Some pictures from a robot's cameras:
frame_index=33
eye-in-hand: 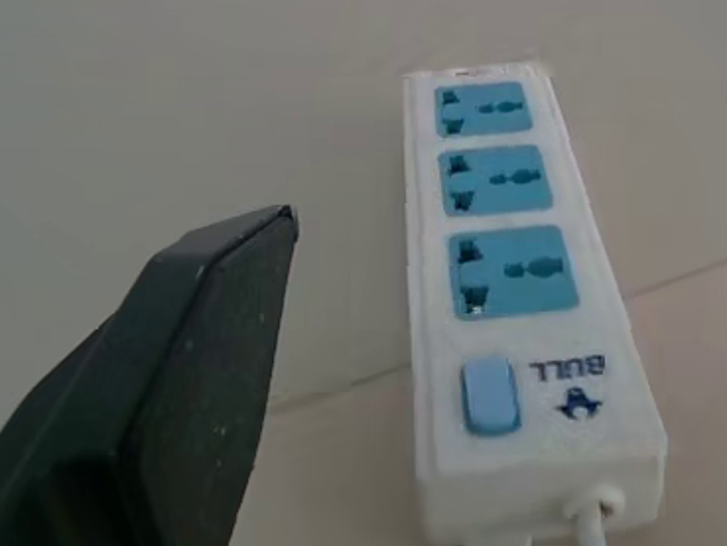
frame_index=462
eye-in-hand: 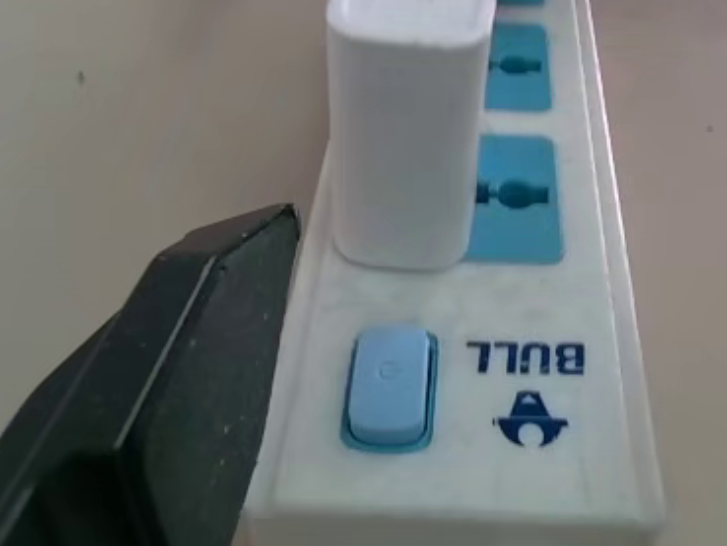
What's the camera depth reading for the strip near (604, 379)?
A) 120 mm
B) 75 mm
A)
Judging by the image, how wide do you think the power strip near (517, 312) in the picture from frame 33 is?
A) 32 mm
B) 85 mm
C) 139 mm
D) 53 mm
D)
